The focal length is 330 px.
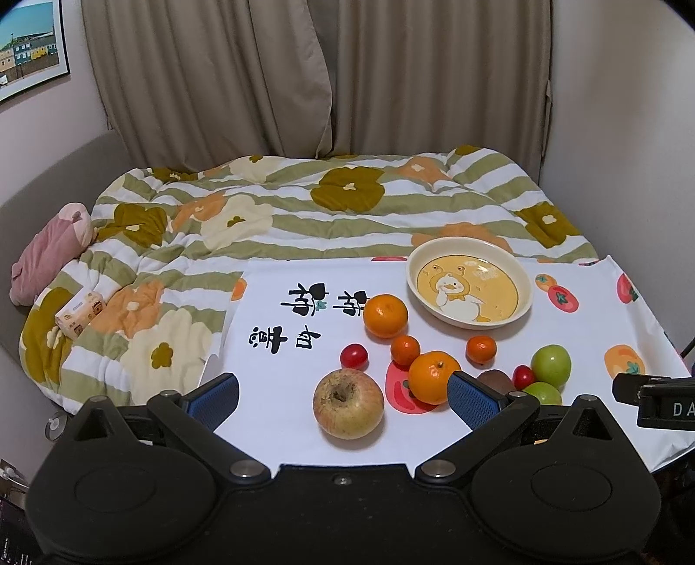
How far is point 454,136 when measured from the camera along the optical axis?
1.315 m

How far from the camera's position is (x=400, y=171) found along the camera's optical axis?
3.840 feet

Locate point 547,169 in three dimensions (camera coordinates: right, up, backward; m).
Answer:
(0.999, 0.646, -1.250)

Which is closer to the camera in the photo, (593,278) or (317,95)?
(593,278)

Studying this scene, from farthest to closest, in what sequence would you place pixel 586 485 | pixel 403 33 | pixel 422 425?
pixel 403 33, pixel 422 425, pixel 586 485

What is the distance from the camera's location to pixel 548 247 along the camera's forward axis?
0.820 m

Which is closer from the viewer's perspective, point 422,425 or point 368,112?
point 422,425

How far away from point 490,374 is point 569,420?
291 mm

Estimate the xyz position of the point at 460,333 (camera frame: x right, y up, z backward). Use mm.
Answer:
(161, -43, -422)

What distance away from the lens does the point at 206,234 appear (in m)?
0.992

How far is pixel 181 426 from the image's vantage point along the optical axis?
0.076 metres

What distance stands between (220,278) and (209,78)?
987mm

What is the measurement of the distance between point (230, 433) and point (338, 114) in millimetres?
1292

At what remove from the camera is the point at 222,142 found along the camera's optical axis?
135.0cm

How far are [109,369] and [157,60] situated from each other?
1.360m

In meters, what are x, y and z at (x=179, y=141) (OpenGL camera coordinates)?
(-0.815, 0.801, -1.324)

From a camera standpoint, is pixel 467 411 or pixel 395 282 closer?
pixel 467 411

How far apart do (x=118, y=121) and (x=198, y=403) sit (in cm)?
182.6

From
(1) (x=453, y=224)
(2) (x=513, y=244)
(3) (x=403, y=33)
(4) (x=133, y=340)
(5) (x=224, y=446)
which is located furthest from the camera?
(3) (x=403, y=33)

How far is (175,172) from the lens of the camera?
1.382 m

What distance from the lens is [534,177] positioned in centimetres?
134.0

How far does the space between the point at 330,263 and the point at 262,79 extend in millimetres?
1083

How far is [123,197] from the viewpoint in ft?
3.463
